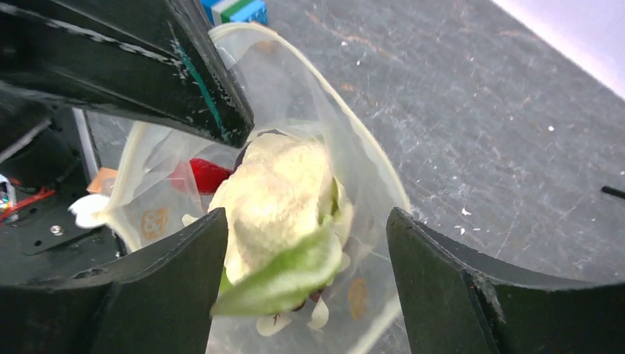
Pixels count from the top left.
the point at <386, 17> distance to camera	21.6 in
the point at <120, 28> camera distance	3.7 in
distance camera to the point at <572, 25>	20.7 in
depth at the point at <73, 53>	3.7 in
